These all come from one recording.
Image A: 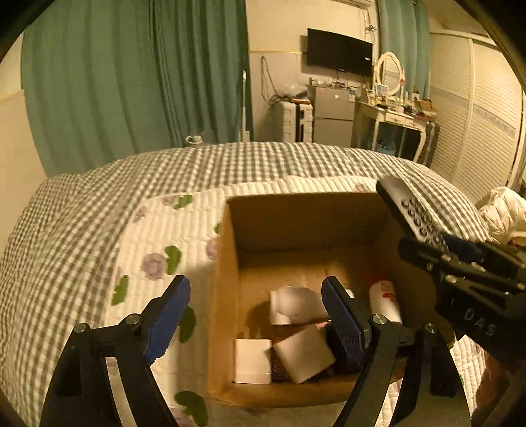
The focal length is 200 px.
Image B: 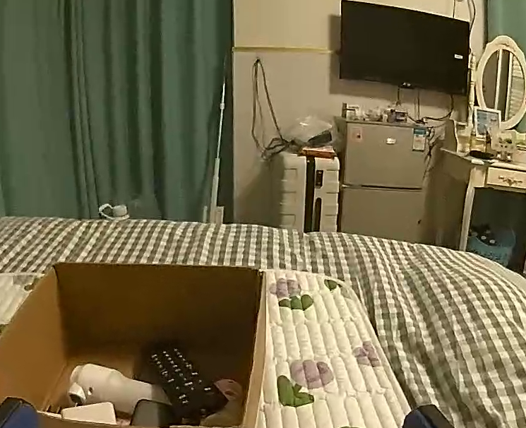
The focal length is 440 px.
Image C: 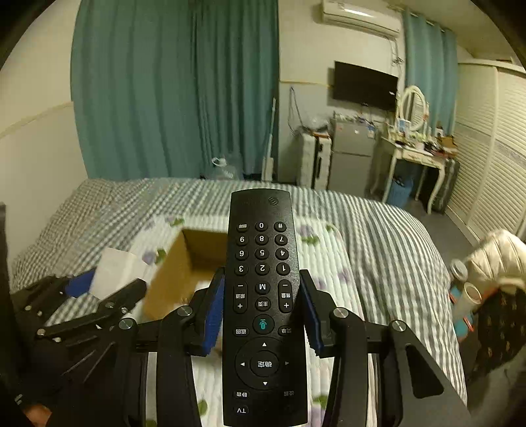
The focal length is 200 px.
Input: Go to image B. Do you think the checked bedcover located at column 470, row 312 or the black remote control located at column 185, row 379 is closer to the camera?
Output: the black remote control
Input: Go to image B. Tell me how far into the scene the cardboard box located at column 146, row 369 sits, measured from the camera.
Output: about 416 mm
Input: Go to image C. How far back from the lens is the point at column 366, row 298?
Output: about 349 mm
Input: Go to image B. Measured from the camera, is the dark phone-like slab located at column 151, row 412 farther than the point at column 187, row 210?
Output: no
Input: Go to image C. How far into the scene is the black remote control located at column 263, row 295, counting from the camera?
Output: about 101 mm
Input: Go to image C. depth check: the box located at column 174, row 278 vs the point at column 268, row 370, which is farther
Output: the box located at column 174, row 278
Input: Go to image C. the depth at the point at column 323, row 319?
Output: about 73 mm
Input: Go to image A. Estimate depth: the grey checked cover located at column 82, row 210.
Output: about 302 mm
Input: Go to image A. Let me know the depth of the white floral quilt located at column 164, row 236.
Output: about 306 mm
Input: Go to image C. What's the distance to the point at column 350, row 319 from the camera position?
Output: about 68 mm
